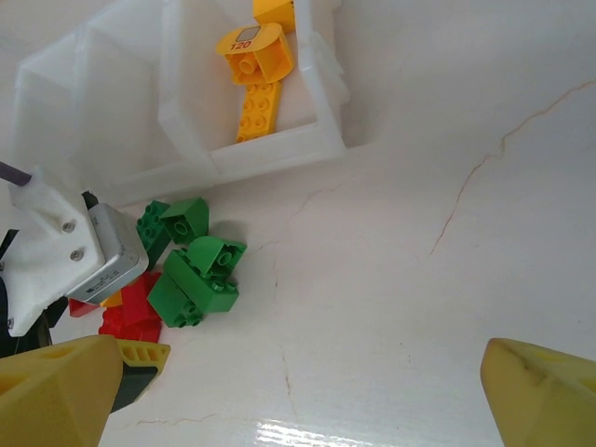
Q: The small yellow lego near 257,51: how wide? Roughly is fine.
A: 5 centimeters
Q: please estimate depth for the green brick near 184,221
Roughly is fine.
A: 33 centimeters
